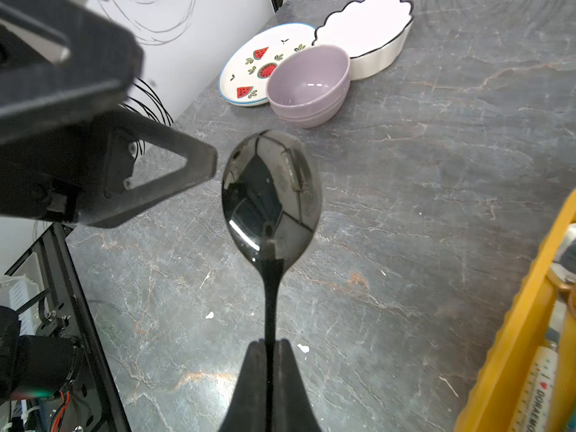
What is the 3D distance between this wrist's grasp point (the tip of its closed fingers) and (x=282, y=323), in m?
0.169

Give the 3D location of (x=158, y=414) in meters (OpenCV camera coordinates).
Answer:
(-0.140, 0.200, 0.249)

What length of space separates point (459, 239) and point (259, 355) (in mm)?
237

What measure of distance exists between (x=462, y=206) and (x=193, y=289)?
12.49 inches

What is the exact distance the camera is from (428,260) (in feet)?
0.800

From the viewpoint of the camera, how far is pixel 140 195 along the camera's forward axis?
119 millimetres

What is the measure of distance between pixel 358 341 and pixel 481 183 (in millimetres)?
193

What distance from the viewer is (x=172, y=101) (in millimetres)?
547

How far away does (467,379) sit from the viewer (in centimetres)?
19.9

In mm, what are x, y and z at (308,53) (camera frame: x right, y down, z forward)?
(27, -219, 353)

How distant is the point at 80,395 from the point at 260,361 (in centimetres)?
34.9

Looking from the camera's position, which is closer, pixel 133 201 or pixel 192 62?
pixel 133 201

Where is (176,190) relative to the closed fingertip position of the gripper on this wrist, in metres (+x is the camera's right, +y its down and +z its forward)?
(-0.049, -0.062, 0.023)

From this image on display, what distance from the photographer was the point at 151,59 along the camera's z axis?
0.485 metres

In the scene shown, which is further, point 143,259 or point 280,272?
point 143,259

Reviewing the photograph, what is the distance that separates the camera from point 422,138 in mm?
305

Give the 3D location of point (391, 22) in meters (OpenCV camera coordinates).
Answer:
(0.155, -0.277, 0.384)

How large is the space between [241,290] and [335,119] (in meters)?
0.261

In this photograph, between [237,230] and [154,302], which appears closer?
[237,230]

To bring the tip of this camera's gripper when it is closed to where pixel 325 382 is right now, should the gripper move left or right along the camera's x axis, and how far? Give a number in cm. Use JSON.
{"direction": "right", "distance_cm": 4.0}

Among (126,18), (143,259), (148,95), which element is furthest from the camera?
(148,95)

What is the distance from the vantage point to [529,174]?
25.4 cm

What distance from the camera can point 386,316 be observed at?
0.232 meters

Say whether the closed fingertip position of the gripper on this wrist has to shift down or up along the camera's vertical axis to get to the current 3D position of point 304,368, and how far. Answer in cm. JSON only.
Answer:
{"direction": "down", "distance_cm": 8.4}

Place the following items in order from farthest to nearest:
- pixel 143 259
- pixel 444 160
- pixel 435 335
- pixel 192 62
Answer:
pixel 192 62
pixel 143 259
pixel 444 160
pixel 435 335

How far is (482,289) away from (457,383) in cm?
7.5

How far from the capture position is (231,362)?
0.252 metres
